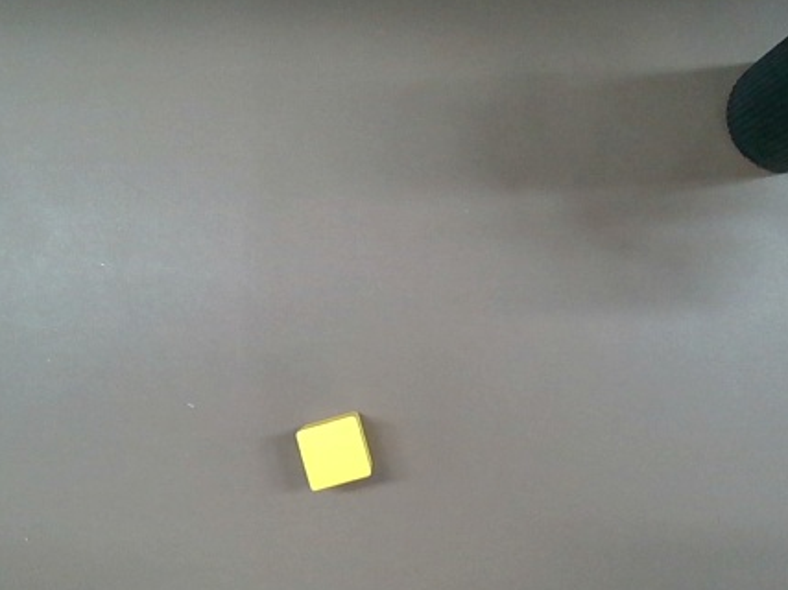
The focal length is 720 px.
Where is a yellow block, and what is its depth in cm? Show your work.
Position in the image: (334, 445)
Endpoints: (326, 421), (343, 483)
Size in pixels = sqrt((343 - 326)**2 + (483 - 421)**2) = 64 px
Physical size ~ 5.1 cm
Depth = focal length * physical size / size in pixels = 720 * 5.1 / 64 = 57.4 cm
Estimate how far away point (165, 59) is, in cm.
60.7
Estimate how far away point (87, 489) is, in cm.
61.5
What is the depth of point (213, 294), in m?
0.61
